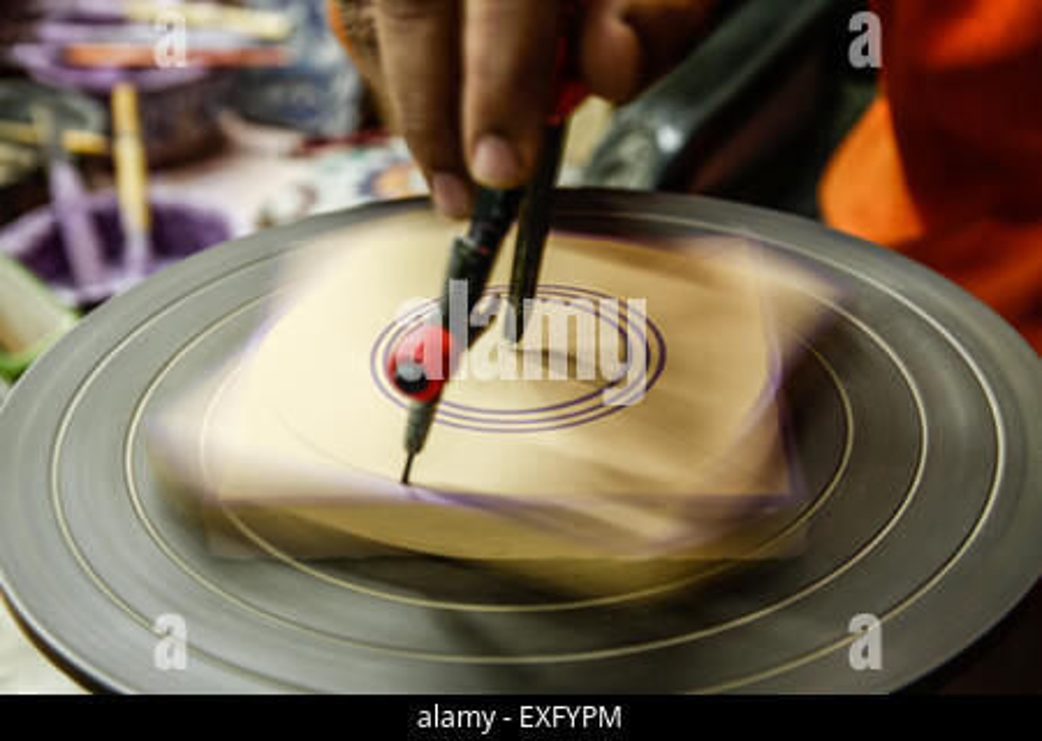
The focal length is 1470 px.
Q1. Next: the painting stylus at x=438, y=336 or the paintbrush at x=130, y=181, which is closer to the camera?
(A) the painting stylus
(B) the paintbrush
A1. (A) the painting stylus

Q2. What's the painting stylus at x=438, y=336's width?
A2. 1.3 centimetres.

